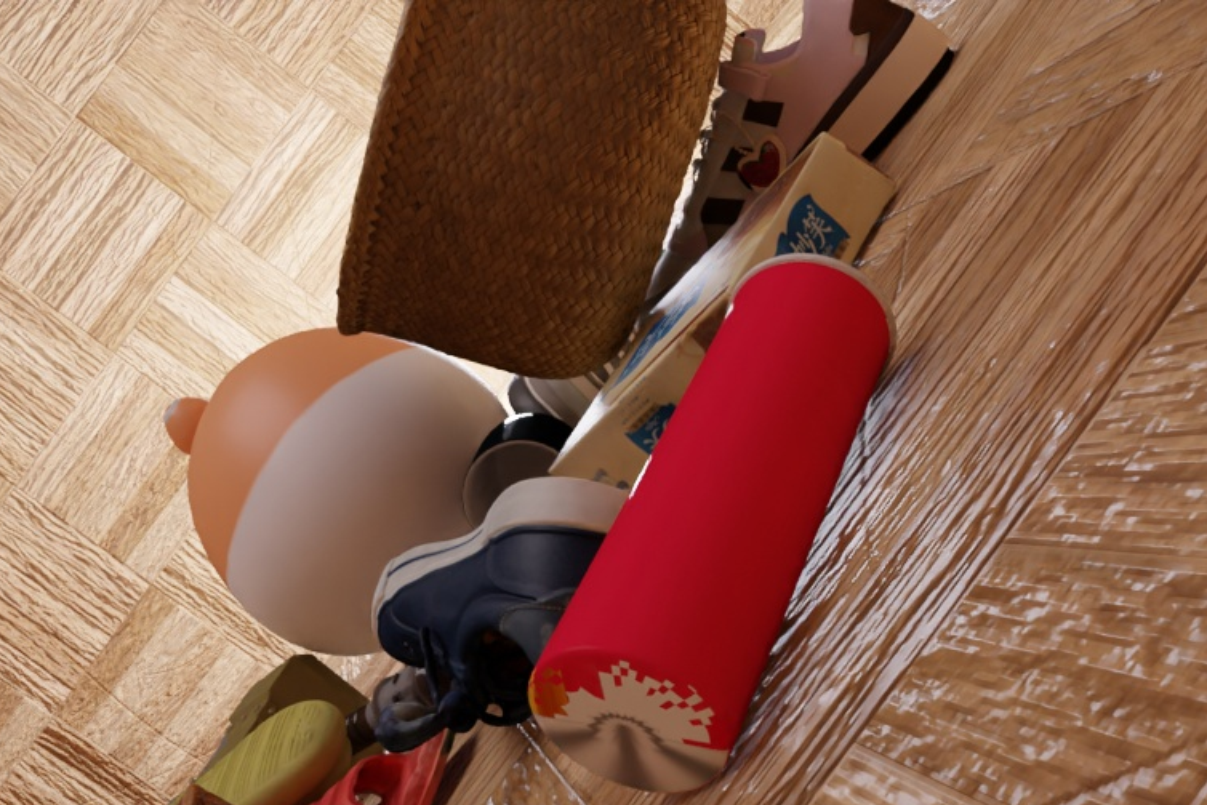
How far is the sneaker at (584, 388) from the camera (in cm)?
120.5
